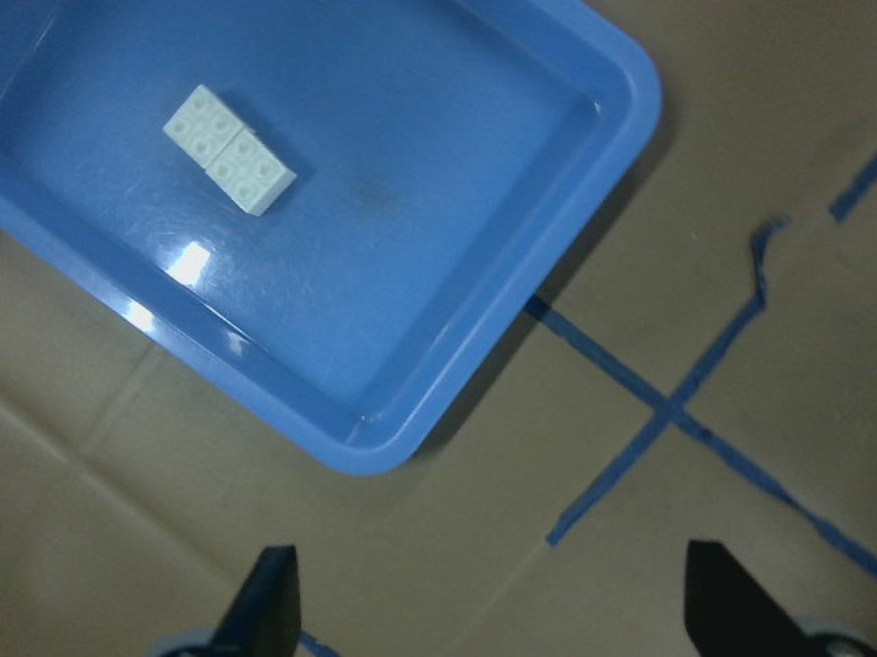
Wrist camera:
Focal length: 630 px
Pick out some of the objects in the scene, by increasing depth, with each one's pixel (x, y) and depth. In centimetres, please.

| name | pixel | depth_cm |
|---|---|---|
| white toy brick | [203, 126] | 33.7 |
| white toy brick | [245, 170] | 33.7 |
| blue plastic tray | [447, 155] | 34.9 |

